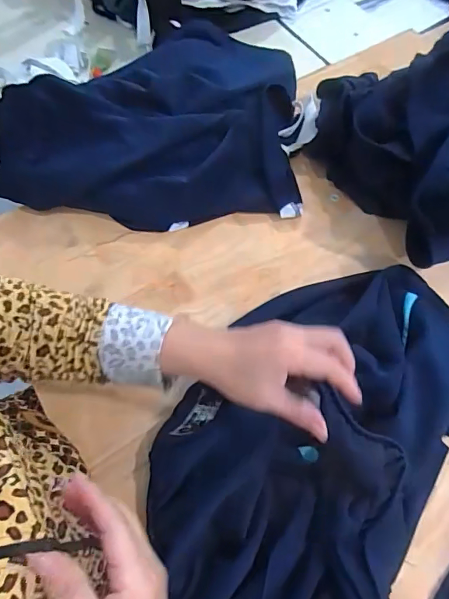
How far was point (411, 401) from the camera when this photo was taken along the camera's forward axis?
417 millimetres

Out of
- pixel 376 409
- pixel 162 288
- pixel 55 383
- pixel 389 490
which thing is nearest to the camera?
pixel 389 490

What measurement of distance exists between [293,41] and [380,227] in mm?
413

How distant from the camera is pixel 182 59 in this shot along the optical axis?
24.79 inches

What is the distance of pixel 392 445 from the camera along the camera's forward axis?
0.379 m

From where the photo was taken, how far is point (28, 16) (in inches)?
31.23

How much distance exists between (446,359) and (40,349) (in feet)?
1.298

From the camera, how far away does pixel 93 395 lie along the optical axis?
0.490m

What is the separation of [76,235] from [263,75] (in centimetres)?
35.5

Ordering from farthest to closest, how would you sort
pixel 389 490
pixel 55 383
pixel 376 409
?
pixel 55 383 → pixel 376 409 → pixel 389 490

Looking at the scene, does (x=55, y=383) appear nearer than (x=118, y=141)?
Yes

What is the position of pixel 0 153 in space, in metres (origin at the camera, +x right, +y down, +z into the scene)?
(-0.281, -0.184, 0.564)

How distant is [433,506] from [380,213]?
0.343 metres

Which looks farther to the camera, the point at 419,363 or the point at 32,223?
the point at 32,223

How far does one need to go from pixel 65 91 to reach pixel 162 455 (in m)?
0.433

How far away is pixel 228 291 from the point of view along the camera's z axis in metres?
0.540

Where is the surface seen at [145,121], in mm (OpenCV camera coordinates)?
(-102, -232, 573)

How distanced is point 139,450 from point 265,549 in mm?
158

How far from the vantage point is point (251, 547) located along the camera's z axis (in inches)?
15.19

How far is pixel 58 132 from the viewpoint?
540mm

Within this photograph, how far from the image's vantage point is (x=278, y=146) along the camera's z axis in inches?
23.45

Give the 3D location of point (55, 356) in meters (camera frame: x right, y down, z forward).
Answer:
(-0.149, 0.050, 0.399)
